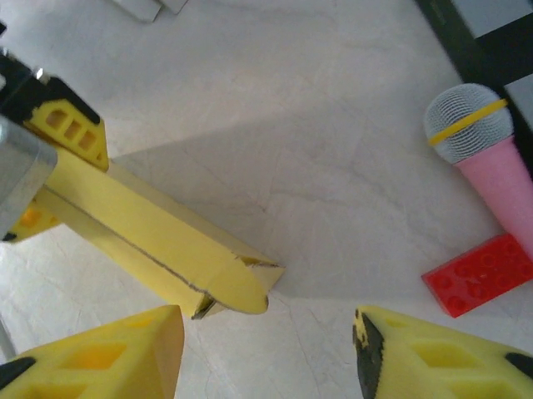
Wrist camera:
Stitching this image onto the right end of a panorama, would the pink microphone sit nearer the stitch line than the far edge?

no

Which gripper side, right or left, should face the pink microphone for a sideways push, as the camera sees it?

right

Which side of the photo, bottom or top, should a crop start from so that the small red block at x=496, y=266 disappears before the pink microphone?

bottom

To centre the small red block at x=496, y=266 in a zoomed-in view, which direction should the image itself be dragged, left or right?

left

